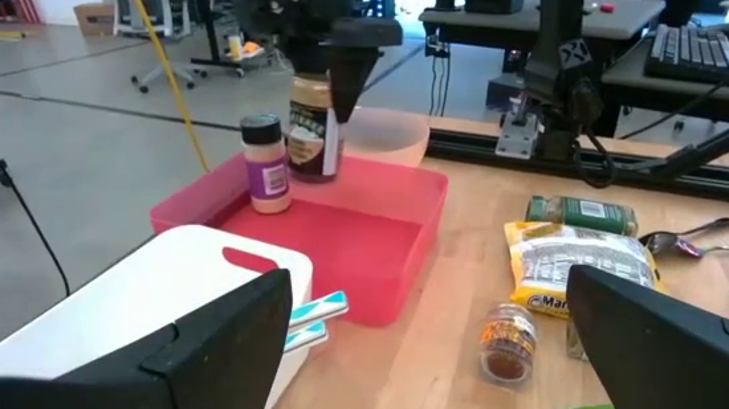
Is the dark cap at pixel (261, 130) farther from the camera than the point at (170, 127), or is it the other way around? The point at (170, 127)
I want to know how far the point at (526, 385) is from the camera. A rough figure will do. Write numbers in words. Thirty-one centimetres
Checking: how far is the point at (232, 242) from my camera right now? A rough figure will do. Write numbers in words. Thirty-five centimetres
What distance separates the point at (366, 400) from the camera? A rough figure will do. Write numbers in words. Thirty-one centimetres
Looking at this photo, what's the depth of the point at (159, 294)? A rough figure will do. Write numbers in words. Thirty-five centimetres
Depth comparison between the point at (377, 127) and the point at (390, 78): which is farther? The point at (390, 78)
